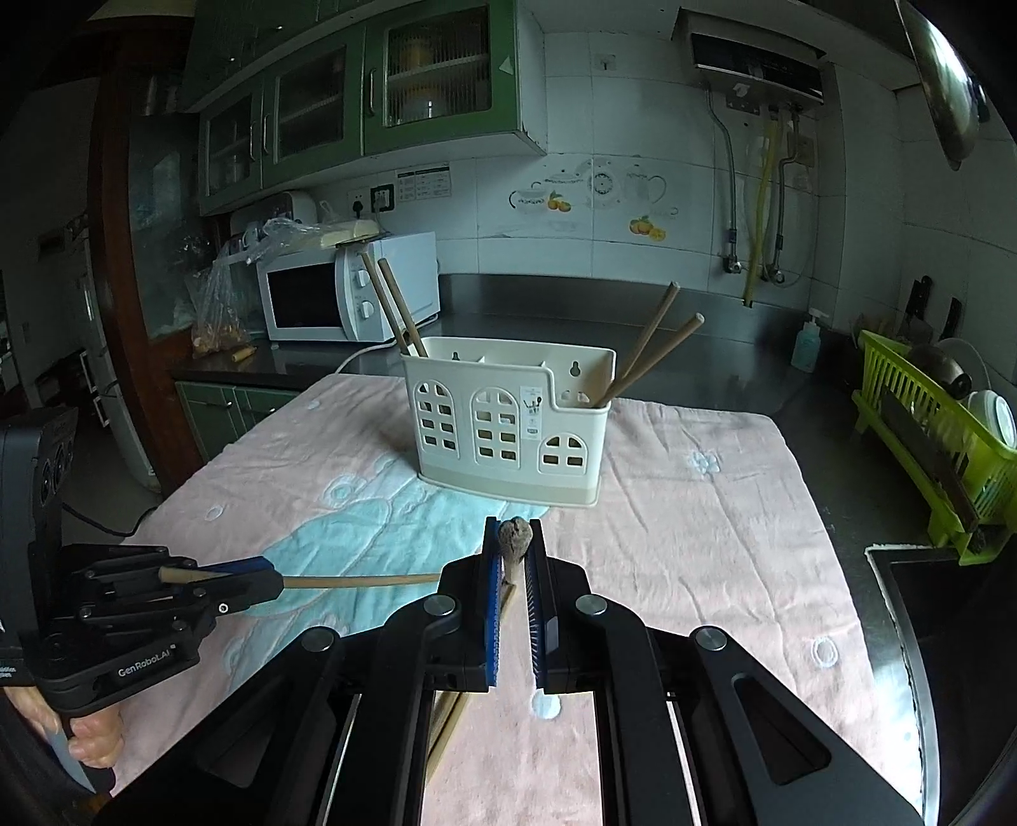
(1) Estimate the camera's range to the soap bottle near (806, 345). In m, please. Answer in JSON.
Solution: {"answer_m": 0.747}
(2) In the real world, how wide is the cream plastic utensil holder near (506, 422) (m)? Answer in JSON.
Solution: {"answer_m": 0.186}
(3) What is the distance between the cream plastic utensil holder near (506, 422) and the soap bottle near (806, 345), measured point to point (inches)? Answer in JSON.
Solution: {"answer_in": 34.3}
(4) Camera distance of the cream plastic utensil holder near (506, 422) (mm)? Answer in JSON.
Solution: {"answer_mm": 351}
